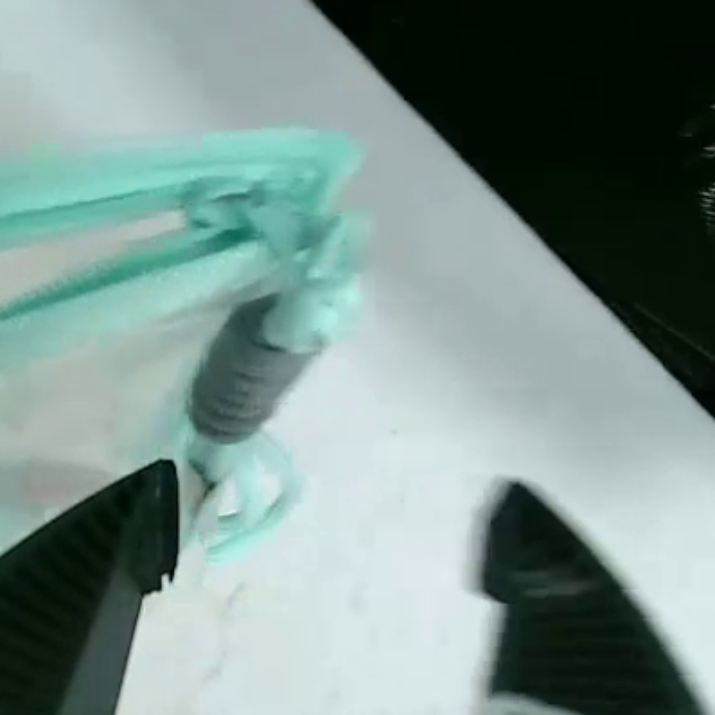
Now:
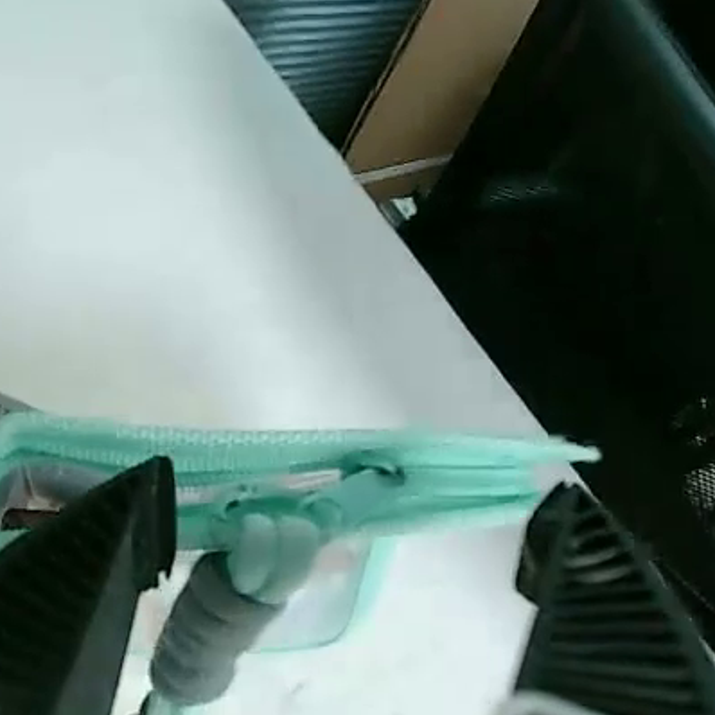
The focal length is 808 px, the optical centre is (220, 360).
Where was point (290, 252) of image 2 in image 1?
[156, 27]
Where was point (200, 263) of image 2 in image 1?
[34, 73]
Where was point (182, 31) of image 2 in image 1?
out of view
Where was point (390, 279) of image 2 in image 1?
[297, 31]
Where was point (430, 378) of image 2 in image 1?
[365, 154]
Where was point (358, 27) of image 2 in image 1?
out of view
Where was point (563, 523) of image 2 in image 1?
on the gripper
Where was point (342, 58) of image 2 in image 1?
out of view
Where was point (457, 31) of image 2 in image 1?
out of view
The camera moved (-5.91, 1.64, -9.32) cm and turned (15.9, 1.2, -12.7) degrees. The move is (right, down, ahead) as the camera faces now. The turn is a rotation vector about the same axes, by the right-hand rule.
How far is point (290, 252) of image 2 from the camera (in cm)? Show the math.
In image 1: (156, 27)
Lens distortion: small
Without the rotation = (156, 27) rotated by (-15.9, -1.2, 12.7) degrees = (190, 259)
Parallax in x = 190 - 290 = -100 px
Pixels from centre = 190 - 220 = -30 px
Depth = (focal length × move right - pixels from centre × move ahead) / parallax = (808 × (-5.91) - (-30) × (-9.32)) / (-100) = (-4775.28 - 279.6) / (-100) = -5054.88 / (-100) = 50.5 cm
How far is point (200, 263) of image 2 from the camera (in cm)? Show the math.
In image 1: (34, 73)
Lens distortion: small
Without the rotation = (34, 73) rotated by (-15.9, -1.2, 12.7) degrees = (68, 273)
Parallax in x = 68 - 200 = -132 px
Pixels from centre = 68 - 220 = -152 px
Depth = (focal length × move right - pixels from centre × move ahead) / parallax = (808 × (-5.91) - (-152) × (-9.32)) / (-132) = (-4775.28 - 1416.64) / (-132) = -6191.92 / (-132) = 46.9 cm
